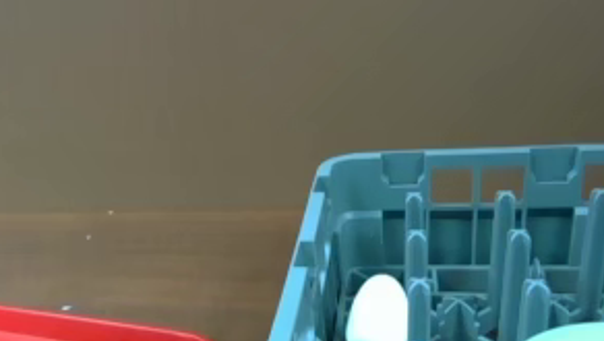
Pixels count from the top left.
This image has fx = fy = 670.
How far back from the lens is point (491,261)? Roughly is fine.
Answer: It's roughly 44 centimeters from the lens.
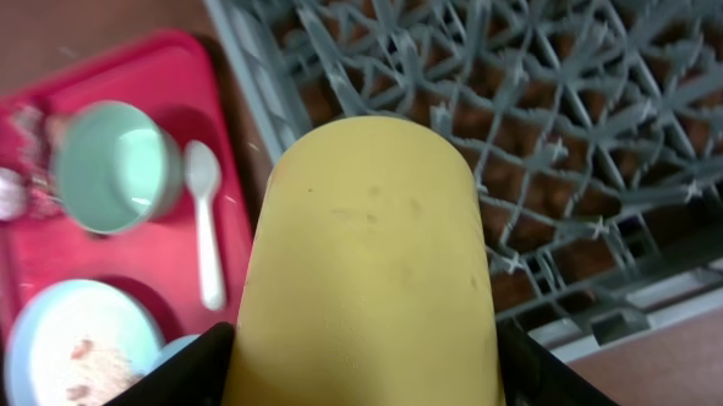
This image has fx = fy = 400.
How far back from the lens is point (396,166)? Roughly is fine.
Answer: It's roughly 10 centimeters from the lens.
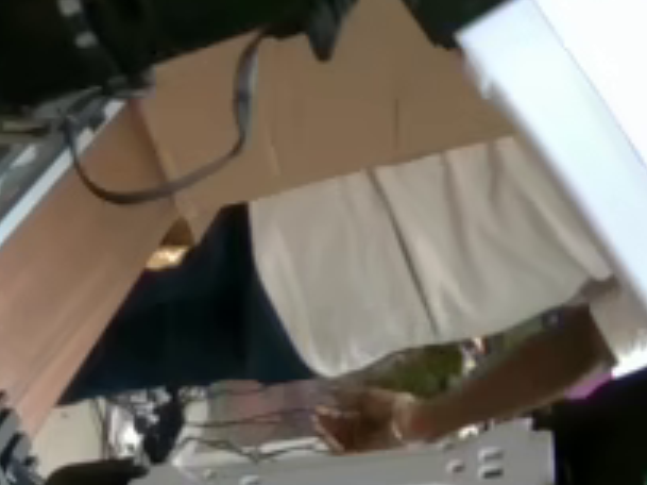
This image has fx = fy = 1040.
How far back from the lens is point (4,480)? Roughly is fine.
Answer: It's roughly 61 centimeters from the lens.
